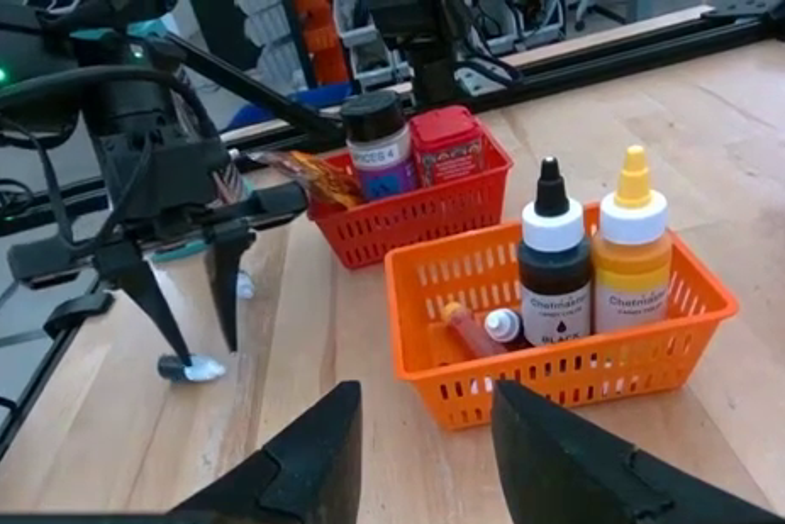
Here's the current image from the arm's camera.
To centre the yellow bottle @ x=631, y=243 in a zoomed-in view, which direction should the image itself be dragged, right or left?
Left

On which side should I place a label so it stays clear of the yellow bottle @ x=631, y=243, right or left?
Left

